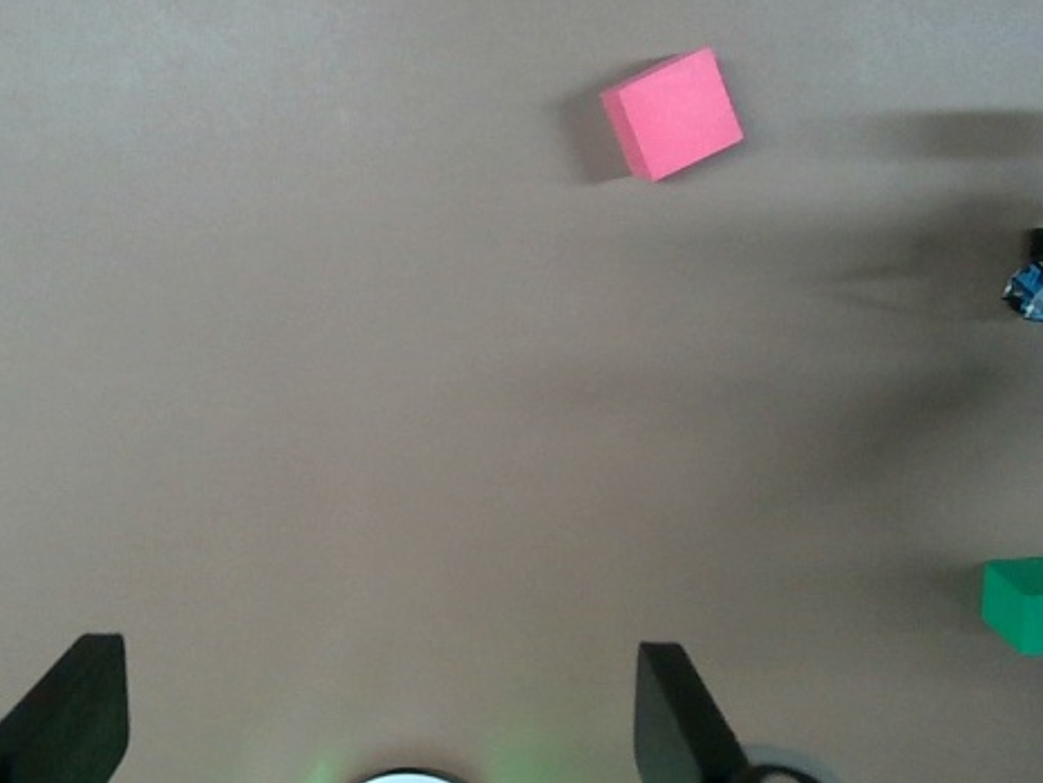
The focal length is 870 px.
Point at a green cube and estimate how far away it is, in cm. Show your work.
Pixel: (1039, 605)
Opposite edges: (1039, 558), (1039, 654)
Apparent size = 654 - 558 = 96 px
Physical size ≈ 7.0 cm
Depth = focal length × physical size / apparent size = 870 × 7.0 / 96 = 63.4 cm
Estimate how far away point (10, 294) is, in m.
0.610
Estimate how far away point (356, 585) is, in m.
0.669
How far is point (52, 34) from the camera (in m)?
0.563
